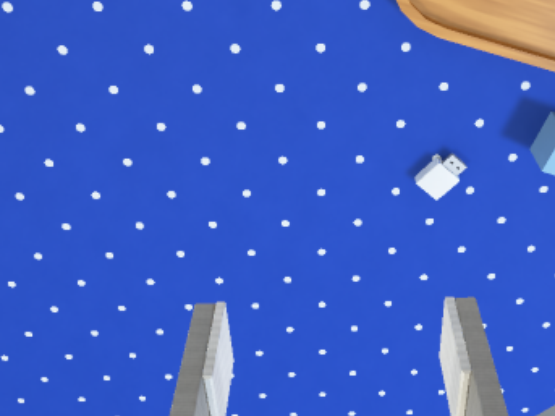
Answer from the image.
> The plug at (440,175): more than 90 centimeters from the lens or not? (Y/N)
N
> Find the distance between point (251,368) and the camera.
55.7 centimeters, roughly.
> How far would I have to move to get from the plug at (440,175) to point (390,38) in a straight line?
Somewhere around 9.5 centimeters.
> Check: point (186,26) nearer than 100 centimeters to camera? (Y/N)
Y
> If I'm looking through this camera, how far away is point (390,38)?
40.3 centimeters.
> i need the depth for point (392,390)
I'd estimate 56.8 centimeters.
